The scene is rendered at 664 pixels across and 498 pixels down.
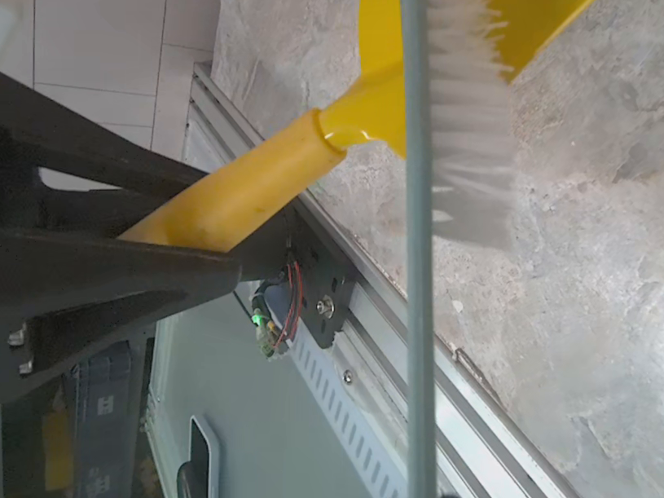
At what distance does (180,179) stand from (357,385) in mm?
225

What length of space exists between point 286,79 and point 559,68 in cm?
29.4

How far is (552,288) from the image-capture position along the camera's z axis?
25.1cm

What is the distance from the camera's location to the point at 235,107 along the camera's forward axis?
0.592 meters

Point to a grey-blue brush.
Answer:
(418, 198)

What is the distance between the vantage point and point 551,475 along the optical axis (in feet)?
0.850

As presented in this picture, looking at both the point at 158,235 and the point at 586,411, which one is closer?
the point at 158,235

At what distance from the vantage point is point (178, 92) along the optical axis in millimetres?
704

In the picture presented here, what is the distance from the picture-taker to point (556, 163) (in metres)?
0.243

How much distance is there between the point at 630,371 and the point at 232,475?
49.9 cm

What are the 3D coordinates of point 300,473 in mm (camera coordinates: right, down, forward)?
(-22, 176, 489)

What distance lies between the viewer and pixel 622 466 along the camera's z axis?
0.741 ft

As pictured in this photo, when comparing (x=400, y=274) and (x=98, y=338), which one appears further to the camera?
(x=400, y=274)

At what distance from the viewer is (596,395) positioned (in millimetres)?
234

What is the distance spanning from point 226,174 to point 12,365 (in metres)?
0.081

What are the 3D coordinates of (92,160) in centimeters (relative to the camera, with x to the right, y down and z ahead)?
(-7.9, -2.9, 20.1)

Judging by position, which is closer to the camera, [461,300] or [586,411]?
[586,411]

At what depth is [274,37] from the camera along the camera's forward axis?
1.654 ft
